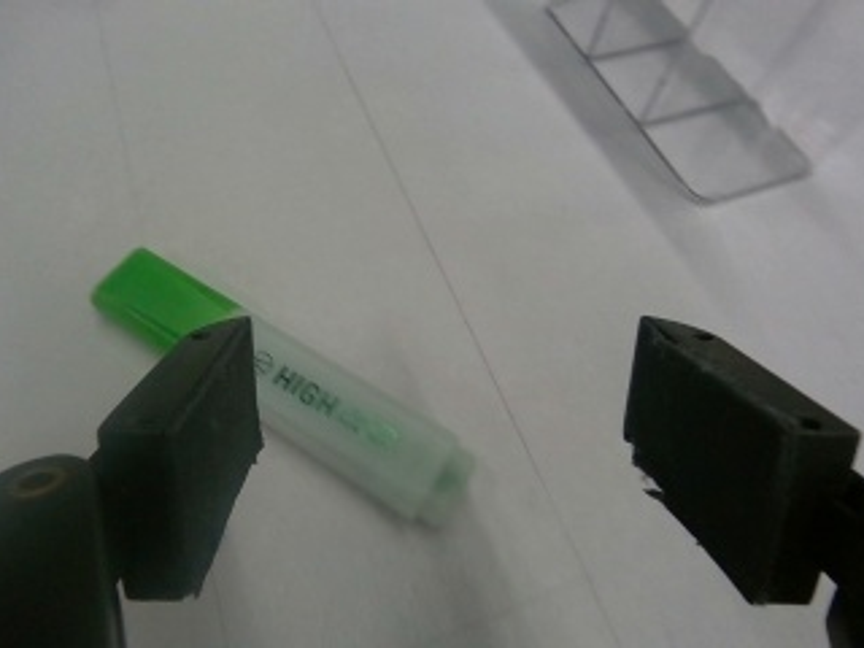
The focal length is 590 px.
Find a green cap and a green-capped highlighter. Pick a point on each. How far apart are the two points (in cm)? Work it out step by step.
Green cap: at (157, 303), depth ~ 16.8 cm
Green-capped highlighter: at (398, 454), depth ~ 15.1 cm
Offset across the image ~ 7.9 cm
Depth offset = 16.8 - 15.1 = 1.7 cm
Total distance = sqrt(offset across the image**2 + depth offset**2) = sqrt(7.9**2 + 1.7**2) = 8.1 cm
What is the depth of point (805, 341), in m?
0.194
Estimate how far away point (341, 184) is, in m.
0.212
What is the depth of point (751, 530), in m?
0.073
